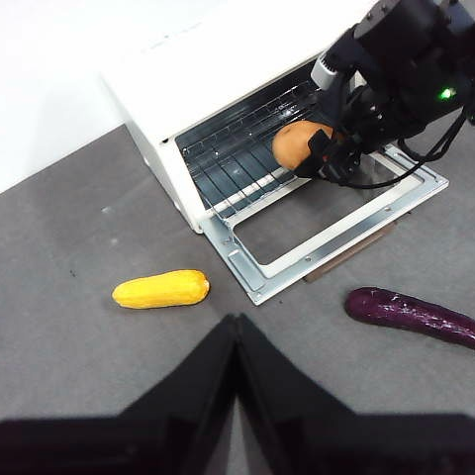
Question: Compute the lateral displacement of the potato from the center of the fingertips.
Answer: right: 7 centimeters

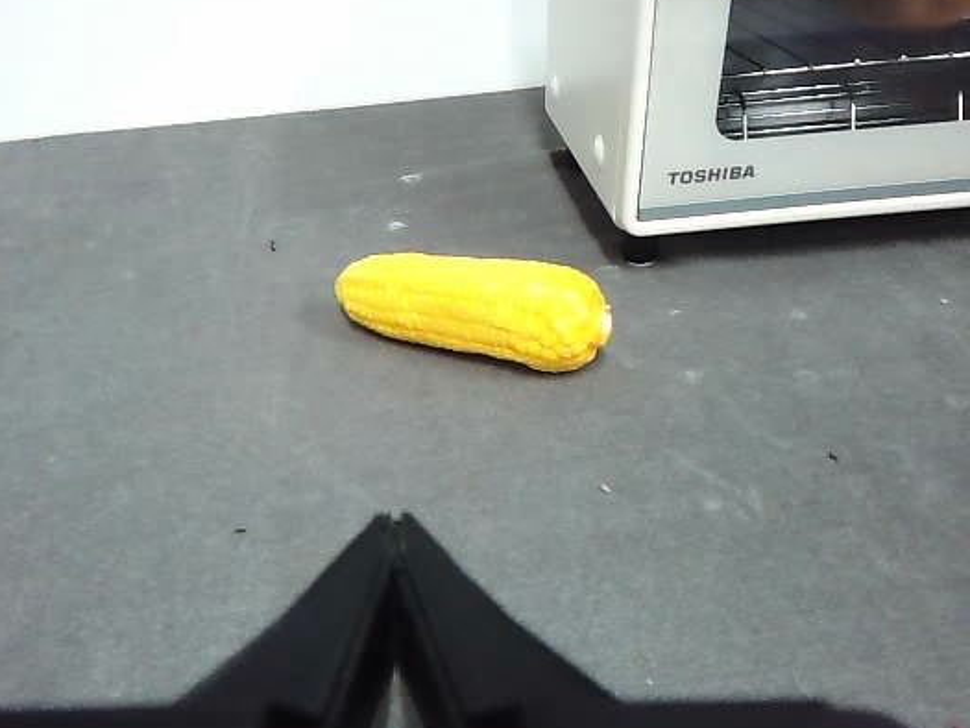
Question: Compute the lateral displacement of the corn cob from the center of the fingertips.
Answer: right: 6 centimeters

